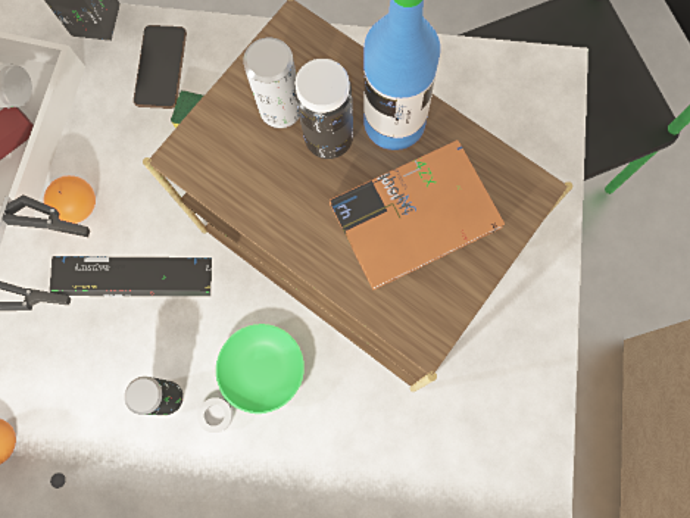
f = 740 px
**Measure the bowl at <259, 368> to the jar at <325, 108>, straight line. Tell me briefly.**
About 55.1 centimetres, straight-line.

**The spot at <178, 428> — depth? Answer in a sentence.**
I'd estimate 116.7 centimetres.

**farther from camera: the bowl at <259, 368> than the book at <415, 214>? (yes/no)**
Yes.

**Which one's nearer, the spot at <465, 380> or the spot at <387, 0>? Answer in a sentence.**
The spot at <465, 380> is the nearer one.

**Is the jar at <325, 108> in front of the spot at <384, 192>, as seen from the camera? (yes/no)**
Yes.

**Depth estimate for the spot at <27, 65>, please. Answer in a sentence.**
It's 130.2 centimetres away.

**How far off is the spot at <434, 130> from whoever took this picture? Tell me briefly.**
Estimated at 90.1 centimetres.

